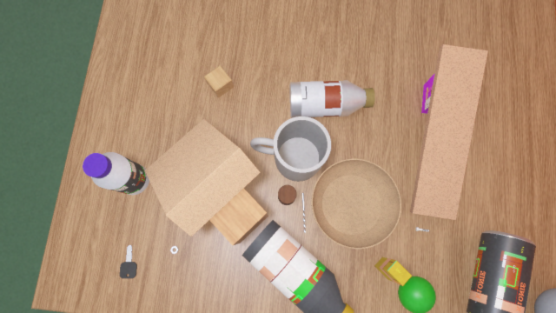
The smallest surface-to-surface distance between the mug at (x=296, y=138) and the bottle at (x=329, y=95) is 0.9 in.
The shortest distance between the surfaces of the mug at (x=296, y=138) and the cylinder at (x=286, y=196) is 0.4 in.
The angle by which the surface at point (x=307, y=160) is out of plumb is 90°.
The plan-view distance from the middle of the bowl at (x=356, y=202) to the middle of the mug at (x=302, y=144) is 4.2 in.
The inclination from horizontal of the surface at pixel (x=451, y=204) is 16°.
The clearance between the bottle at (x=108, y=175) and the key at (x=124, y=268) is 2.9 in.
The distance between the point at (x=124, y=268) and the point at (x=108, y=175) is 6.3 in.
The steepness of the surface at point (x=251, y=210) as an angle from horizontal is 0°.
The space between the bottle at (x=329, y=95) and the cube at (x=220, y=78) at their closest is 3.6 in.
